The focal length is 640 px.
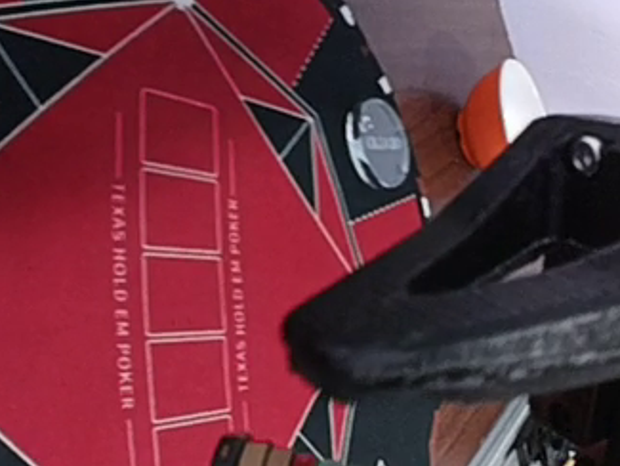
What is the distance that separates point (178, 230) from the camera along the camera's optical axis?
11.26 inches

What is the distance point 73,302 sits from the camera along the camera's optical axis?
0.239 meters

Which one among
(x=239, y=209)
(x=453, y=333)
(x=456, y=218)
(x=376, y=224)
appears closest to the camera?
(x=453, y=333)

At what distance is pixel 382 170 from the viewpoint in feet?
1.376

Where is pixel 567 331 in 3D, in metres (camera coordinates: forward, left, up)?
(0.066, -0.028, -0.011)

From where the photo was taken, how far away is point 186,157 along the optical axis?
0.966 feet

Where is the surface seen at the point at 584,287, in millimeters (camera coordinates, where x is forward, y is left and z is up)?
(67, -31, -6)

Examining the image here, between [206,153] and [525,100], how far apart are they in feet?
1.115

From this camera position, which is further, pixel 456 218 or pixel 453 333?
pixel 456 218

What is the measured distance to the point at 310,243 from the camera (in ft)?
1.172

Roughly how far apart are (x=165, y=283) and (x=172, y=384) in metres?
0.044

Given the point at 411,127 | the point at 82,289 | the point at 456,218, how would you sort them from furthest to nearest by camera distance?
1. the point at 411,127
2. the point at 82,289
3. the point at 456,218

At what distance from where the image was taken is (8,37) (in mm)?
228

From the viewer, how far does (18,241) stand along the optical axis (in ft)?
0.734

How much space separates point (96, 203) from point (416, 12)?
35.8 cm

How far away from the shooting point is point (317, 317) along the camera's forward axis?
71 mm

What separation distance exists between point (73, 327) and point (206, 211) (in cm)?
9.1

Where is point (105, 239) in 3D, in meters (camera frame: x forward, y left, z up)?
(0.255, 0.084, -0.003)

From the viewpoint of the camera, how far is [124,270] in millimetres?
260

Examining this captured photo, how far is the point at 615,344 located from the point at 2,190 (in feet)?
0.710

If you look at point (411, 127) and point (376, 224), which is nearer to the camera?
point (376, 224)

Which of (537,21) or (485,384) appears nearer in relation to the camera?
(485,384)
